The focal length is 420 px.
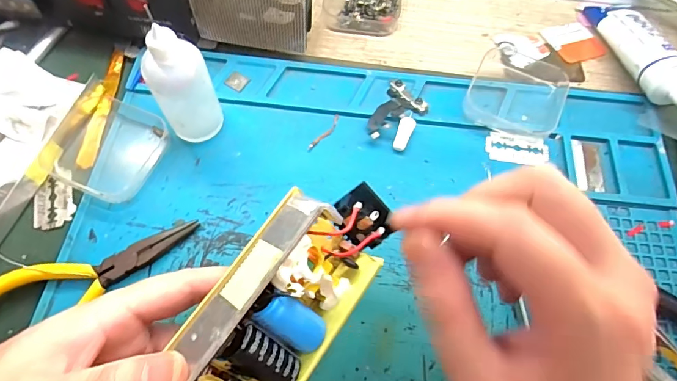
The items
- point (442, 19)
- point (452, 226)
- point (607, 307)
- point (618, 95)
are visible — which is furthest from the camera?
point (442, 19)

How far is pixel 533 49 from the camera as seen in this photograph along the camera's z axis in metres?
0.333

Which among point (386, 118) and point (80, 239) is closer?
point (80, 239)

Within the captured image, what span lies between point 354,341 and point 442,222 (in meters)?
0.110

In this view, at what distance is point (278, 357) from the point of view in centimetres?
18.0

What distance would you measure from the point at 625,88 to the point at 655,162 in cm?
6.8

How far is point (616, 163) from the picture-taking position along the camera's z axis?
284 millimetres

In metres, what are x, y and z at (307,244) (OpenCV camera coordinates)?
(-0.013, 0.023, 0.178)

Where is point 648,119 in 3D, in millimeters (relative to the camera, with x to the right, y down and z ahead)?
(220, -50, 298)

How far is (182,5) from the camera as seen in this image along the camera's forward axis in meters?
0.283

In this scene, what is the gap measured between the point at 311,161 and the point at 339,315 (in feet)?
0.378

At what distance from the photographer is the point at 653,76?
0.290 meters

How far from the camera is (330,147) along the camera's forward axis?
0.935ft

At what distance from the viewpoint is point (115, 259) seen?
0.241 meters

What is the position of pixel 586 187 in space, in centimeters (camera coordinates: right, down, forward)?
(16.4, -0.2, 27.9)

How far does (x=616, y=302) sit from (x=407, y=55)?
244mm

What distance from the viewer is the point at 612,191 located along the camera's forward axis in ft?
0.906

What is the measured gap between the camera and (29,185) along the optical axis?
263 millimetres

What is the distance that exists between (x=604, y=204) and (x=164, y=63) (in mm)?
284

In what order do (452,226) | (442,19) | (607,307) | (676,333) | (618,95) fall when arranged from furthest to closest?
(442,19), (618,95), (676,333), (452,226), (607,307)

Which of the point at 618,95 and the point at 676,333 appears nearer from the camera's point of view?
the point at 676,333

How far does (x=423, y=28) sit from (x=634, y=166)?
0.184 m

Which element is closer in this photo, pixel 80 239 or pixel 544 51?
pixel 80 239
